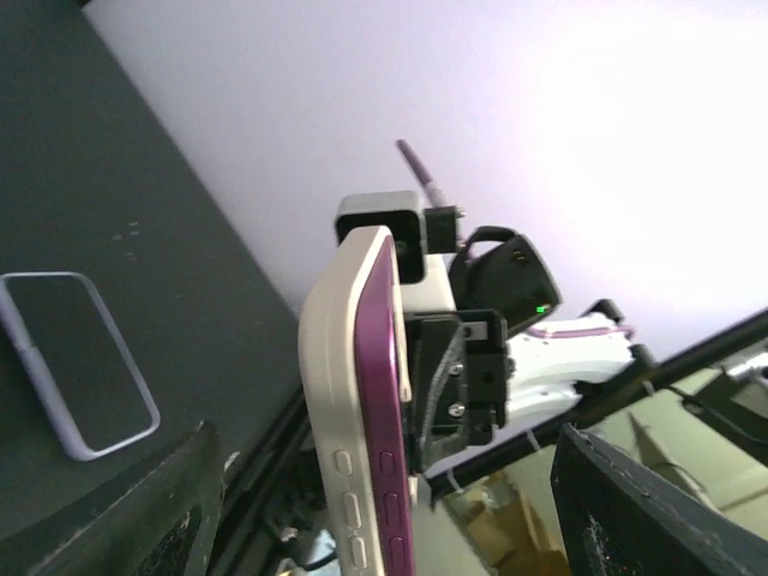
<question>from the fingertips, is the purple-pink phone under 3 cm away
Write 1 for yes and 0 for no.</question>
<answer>1</answer>
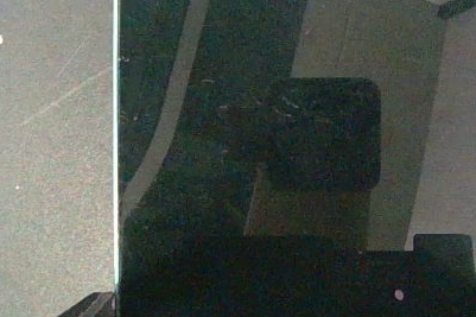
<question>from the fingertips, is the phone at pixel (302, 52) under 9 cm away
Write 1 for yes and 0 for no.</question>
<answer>1</answer>
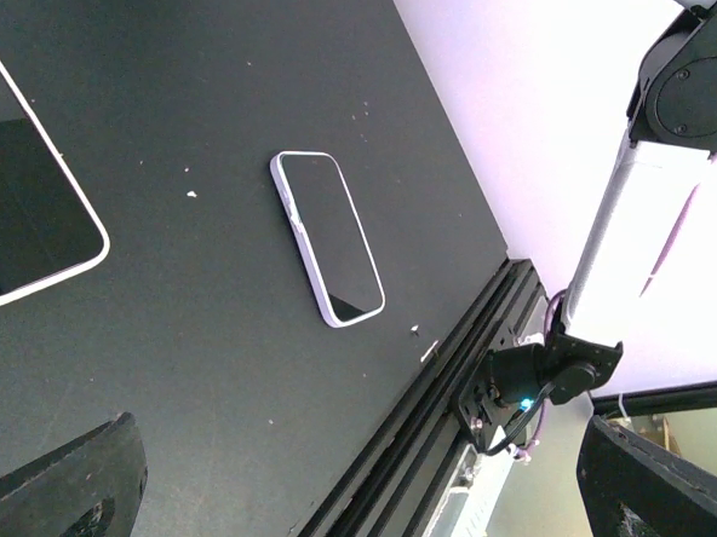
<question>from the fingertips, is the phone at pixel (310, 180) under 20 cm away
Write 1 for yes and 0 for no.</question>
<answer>0</answer>
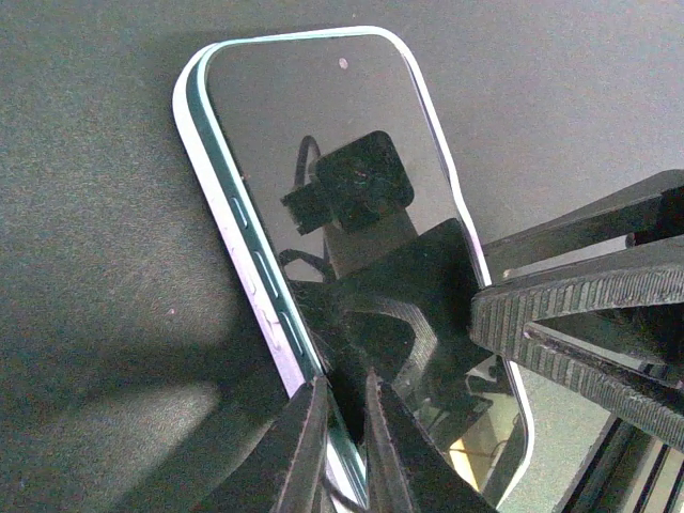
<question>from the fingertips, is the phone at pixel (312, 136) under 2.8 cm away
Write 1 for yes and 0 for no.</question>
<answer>0</answer>
